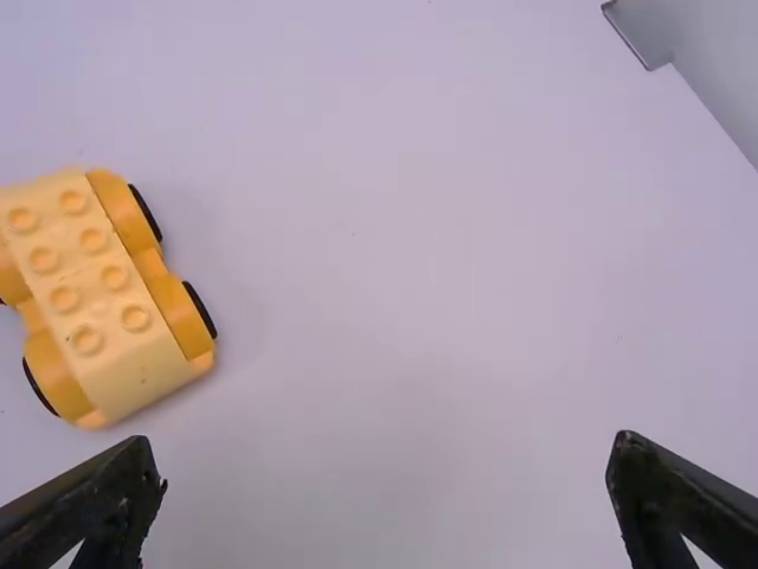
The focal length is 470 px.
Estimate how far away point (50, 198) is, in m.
0.160
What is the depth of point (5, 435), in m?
0.170
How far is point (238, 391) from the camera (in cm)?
19.7
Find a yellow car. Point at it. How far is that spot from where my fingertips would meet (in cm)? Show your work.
Where the fingertips would meet: pixel (383, 460), depth ≈ 9.5 cm
Yellow car: pixel (95, 295), depth ≈ 15.5 cm
Forward = object depth − fingertip depth = 15.5 − 9.5 = 6.0 cm
Right of the fingertips ≈ -9.7 cm
Down from the fingertips ≈ -3.3 cm
Straight-line distance = √(forward² + right² + down²) = √(6.0² + (-9.7)² + (-3.3)²) = 11.9 cm
